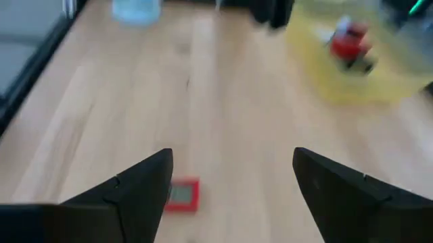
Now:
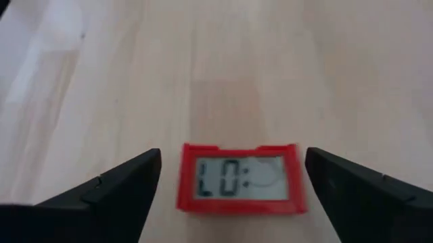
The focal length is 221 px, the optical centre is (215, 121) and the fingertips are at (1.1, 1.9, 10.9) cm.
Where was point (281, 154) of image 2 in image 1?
[192, 185]
